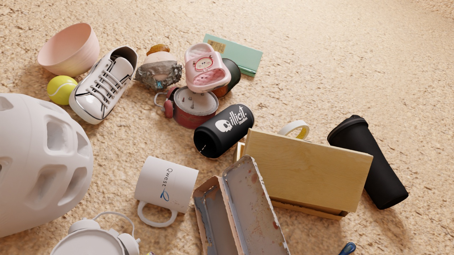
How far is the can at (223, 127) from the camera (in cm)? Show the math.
Edge pixels: (198, 150), (249, 108)
Real span ≈ 15.2 cm
Apparent span = √((249 - 198)² + (150 - 108)²) = 66 px
Focal length ≈ 330 px
Distance from the camera = focal length · real span / apparent span = 330 · 15.2 / 66 = 76.0 cm
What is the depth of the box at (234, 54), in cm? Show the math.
Edge pixels: (202, 41), (260, 60)
Real span ≈ 18.5 cm
Apparent span = √((260 - 202)² + (60 - 41)²) = 61 px
Distance from the camera = focal length · real span / apparent span = 330 · 18.5 / 61 = 100.1 cm
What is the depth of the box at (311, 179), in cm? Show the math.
Edge pixels: (233, 160), (363, 189)
Real span ≈ 27.6 cm
Apparent span = √((363 - 233)² + (189 - 160)²) = 133 px
Distance from the camera = focal length · real span / apparent span = 330 · 27.6 / 133 = 68.5 cm
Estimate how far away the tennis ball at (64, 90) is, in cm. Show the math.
Edge pixels: (67, 76), (55, 103)
Real span ≈ 6.6 cm
Apparent span = √((67 - 55)² + (103 - 76)²) = 30 px
Distance from the camera = focal length · real span / apparent span = 330 · 6.6 / 30 = 72.6 cm
